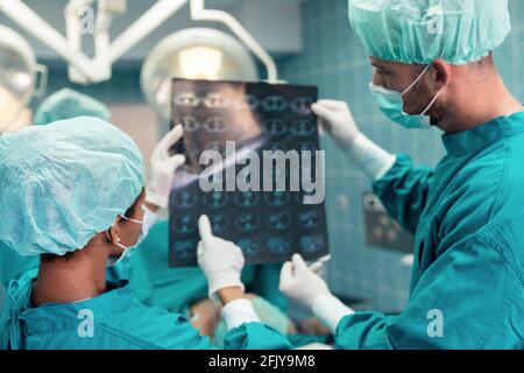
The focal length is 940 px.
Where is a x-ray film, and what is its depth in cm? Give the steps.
Position in the image: (238, 149)
Opposite edges: (231, 82), (266, 261)
Apparent span = sqrt((266 - 231)**2 + (261 - 82)**2) = 182 px
True span ~ 42.7 cm
Distance from the camera = focal length * true span / apparent span = 940 * 42.7 / 182 = 220.5 cm
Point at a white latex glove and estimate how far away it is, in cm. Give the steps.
Position in the image: (163, 169)
Opposite edges: (155, 204), (176, 126)
Apparent span = sqrt((176 - 155)**2 + (204 - 126)**2) = 81 px
True span ~ 18.9 cm
Distance from the camera = focal length * true span / apparent span = 940 * 18.9 / 81 = 219.3 cm
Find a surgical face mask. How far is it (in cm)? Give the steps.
Position in the image: (397, 105)
Opposite edges: (369, 89), (430, 118)
Apparent span = sqrt((430 - 369)**2 + (118 - 89)**2) = 68 px
True span ~ 15.1 cm
Distance from the camera = focal length * true span / apparent span = 940 * 15.1 / 68 = 208.7 cm
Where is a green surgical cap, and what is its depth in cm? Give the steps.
Position in the image: (69, 107)
Opposite edges: (36, 111), (106, 106)
Apparent span = sqrt((106 - 36)**2 + (111 - 106)**2) = 70 px
True span ~ 20.6 cm
Distance from the camera = focal length * true span / apparent span = 940 * 20.6 / 70 = 276.6 cm
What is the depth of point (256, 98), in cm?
223.1
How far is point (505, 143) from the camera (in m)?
1.915
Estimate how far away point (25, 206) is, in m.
1.736
